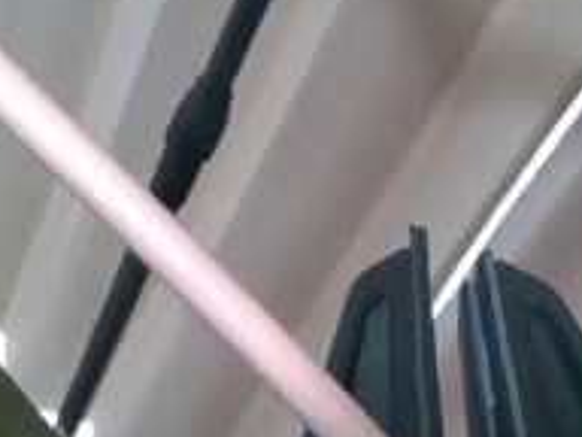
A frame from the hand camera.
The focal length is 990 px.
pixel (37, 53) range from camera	0.925 m
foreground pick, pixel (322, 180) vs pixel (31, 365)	pixel (322, 180)
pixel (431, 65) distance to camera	0.685 m
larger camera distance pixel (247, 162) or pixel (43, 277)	pixel (43, 277)
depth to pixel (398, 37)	0.688 m
